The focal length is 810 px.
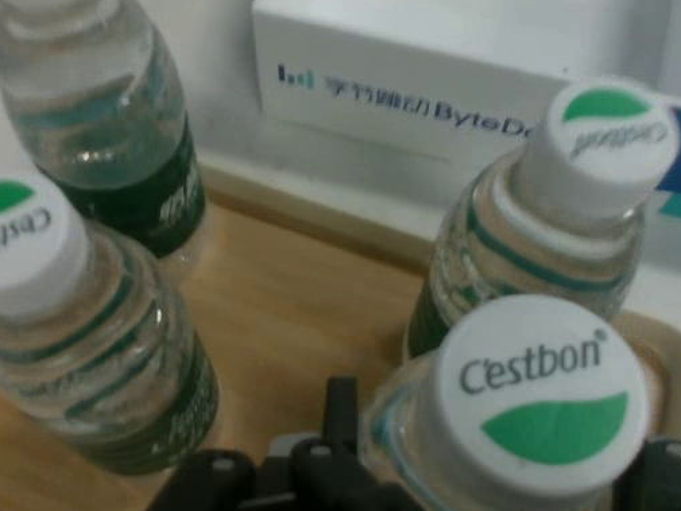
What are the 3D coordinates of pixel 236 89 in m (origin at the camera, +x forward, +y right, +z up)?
(0.417, -0.053, 0.085)

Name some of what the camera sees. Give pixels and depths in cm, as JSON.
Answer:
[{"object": "held bottle", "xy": [72, 326], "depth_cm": 20.3}]

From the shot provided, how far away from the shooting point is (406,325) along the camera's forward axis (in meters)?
0.36

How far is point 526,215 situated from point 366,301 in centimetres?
15.8

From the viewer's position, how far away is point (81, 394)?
219mm

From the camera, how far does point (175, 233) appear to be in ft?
1.11

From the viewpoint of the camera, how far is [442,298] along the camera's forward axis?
0.26 metres

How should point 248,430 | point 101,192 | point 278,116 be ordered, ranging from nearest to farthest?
1. point 101,192
2. point 248,430
3. point 278,116

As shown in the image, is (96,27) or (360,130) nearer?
(96,27)

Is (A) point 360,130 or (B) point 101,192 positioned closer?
(B) point 101,192

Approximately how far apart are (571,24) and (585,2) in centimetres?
1.8

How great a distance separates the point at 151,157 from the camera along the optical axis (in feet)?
0.95

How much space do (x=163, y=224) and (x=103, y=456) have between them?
0.10 meters

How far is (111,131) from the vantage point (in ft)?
0.88

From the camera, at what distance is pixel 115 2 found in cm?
25.2

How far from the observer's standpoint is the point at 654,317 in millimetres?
373

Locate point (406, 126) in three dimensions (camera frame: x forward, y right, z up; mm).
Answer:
(392, 32, 62)
